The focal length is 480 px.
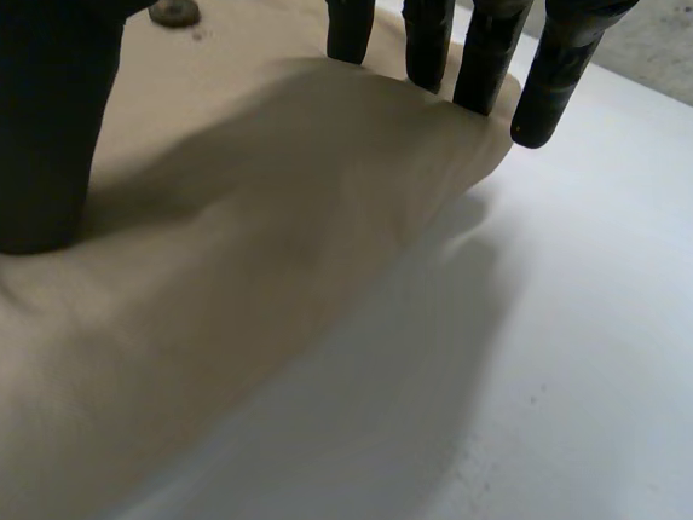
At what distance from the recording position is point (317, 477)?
217mm

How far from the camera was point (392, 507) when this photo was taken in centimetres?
21.4

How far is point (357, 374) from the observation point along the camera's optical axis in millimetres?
250

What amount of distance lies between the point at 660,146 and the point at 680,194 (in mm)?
66

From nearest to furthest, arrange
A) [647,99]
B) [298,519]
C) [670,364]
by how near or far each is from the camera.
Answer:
[298,519] < [670,364] < [647,99]

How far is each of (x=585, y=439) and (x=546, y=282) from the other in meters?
0.10

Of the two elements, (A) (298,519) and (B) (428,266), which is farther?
(B) (428,266)

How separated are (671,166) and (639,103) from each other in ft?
0.34

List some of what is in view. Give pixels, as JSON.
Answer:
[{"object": "button", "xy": [175, 12]}, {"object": "shorts", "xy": [218, 282]}]

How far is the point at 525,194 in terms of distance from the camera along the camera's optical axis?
1.170 feet

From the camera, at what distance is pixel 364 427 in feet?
0.77

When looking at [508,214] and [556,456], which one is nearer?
[556,456]

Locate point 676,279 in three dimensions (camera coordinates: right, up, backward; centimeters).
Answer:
(22.7, -1.4, -33.2)

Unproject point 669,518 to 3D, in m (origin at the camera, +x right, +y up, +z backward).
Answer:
(0.155, -0.124, -0.234)

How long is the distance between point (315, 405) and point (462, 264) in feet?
0.44

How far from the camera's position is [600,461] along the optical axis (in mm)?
246

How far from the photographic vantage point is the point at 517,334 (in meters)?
0.28

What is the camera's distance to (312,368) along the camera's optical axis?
0.25 metres
